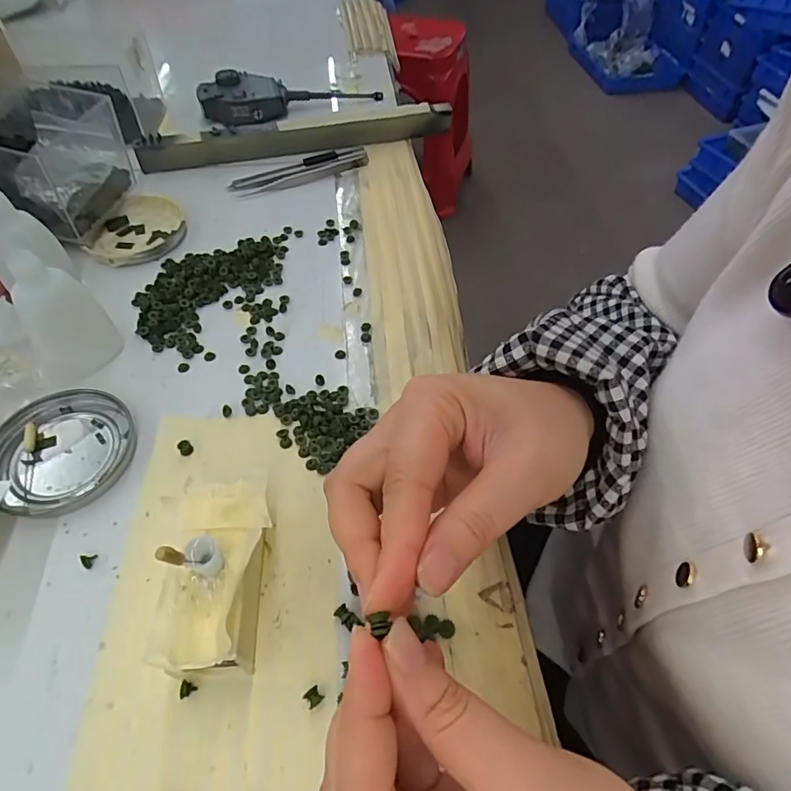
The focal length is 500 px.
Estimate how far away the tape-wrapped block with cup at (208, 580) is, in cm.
23.0
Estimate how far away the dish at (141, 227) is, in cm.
40.6
